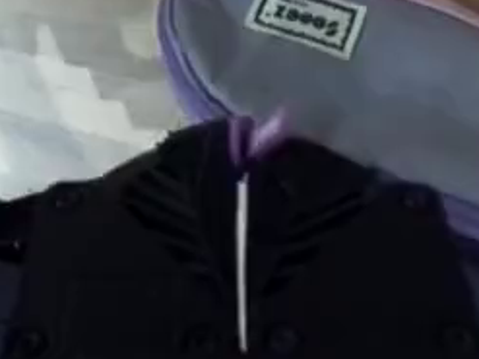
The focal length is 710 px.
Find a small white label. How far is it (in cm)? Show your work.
Location: (301, 16)
Edges: (255, 0), (360, 34)
Size in the image = √((360 - 255)² + (34 - 0)²) = 110 px
Physical size ≈ 4.0 cm
Distance = focal length × physical size / size in the image = 710 × 4.0 / 110 = 25.8 cm
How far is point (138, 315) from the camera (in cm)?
11.4
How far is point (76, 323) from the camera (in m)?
0.113
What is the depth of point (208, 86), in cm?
23.8
